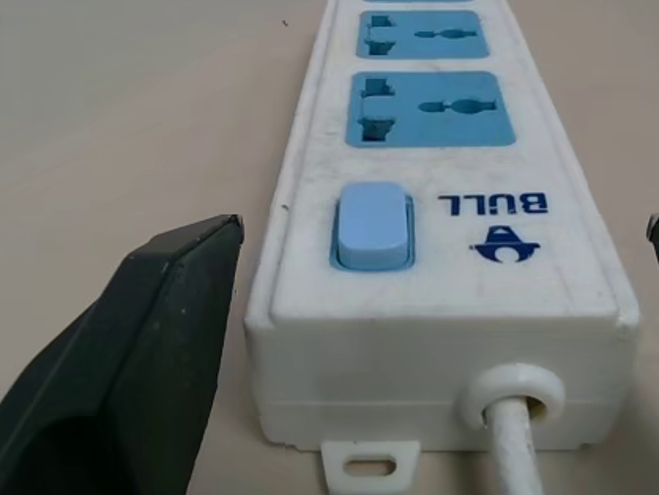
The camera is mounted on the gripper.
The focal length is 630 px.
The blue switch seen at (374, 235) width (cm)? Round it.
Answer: Somewhere near 1 cm.
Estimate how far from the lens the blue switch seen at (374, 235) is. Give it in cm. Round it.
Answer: Around 9 cm.
